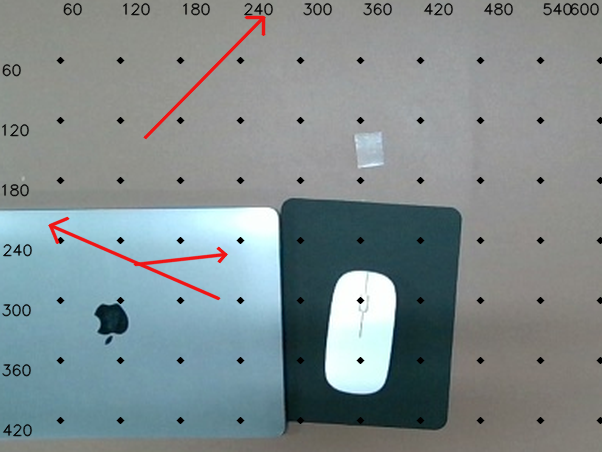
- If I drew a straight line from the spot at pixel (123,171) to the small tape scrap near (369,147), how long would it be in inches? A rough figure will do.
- Looks like 9 inches.
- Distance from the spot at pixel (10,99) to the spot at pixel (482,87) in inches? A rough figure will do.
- I get 16 inches.
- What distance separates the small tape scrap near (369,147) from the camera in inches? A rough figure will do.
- Estimated at 21 inches.
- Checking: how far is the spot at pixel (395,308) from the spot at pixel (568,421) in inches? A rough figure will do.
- It's about 8 inches.
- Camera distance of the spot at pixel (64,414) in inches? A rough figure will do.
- Estimated at 22 inches.
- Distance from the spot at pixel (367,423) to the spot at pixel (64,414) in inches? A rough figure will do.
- I'd say 11 inches.
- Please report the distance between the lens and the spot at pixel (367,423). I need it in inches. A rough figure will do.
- Its depth is about 21 inches.
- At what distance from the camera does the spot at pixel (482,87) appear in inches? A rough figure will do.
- That's 20 inches.
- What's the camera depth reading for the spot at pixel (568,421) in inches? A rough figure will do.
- Maybe 20 inches.
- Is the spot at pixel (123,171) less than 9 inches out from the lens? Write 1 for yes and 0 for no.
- 0
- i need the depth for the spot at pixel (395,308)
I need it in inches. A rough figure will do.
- I'd estimate 21 inches.
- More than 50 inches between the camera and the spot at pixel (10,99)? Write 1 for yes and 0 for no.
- 0
